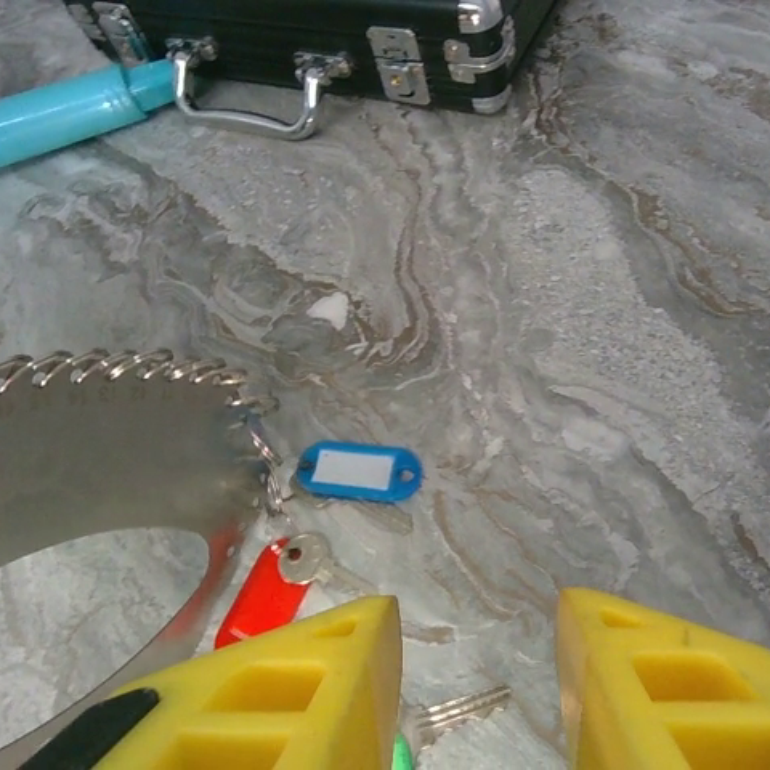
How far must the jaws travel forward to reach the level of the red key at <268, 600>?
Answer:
9.9 centimetres
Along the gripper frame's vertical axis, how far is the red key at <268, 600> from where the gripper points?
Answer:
down by 9.2 centimetres
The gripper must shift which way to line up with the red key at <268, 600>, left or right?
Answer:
left
